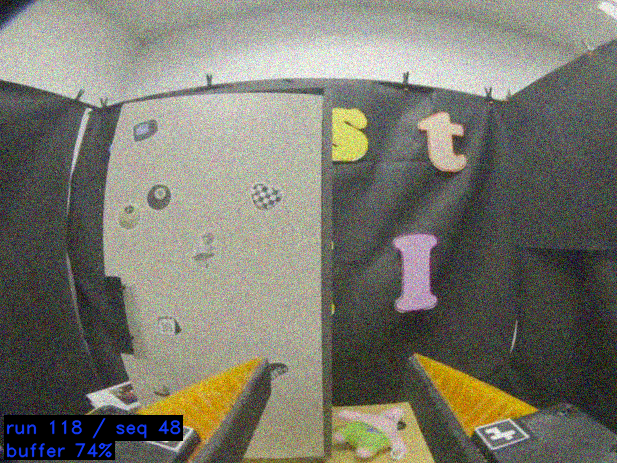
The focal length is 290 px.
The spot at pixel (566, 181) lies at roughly 0.672 metres from the camera.
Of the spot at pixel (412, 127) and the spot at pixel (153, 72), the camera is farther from the spot at pixel (153, 72).
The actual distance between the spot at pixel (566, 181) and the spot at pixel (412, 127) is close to 0.609 metres.
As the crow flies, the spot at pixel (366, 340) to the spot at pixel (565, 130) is 1.109 metres.
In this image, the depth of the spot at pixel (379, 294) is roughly 0.966 metres.
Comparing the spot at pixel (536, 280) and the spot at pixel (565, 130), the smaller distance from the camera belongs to the spot at pixel (565, 130).
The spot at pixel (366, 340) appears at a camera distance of 0.955 metres.
